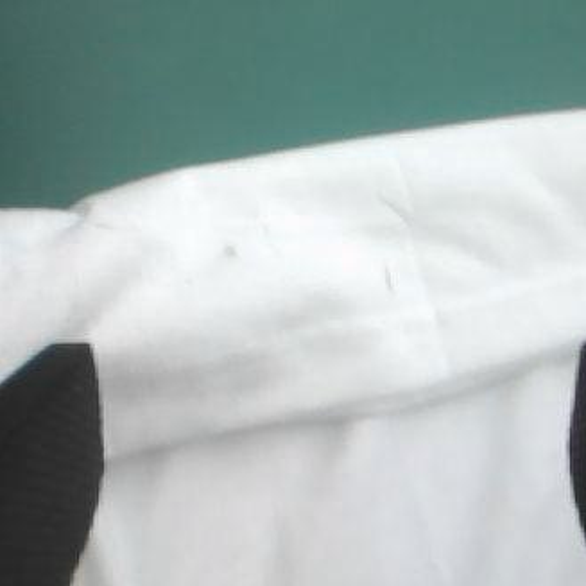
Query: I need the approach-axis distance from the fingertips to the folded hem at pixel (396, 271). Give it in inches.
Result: 5 in
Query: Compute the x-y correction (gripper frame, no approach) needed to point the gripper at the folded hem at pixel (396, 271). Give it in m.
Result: right 0.02 m and down 0.05 m
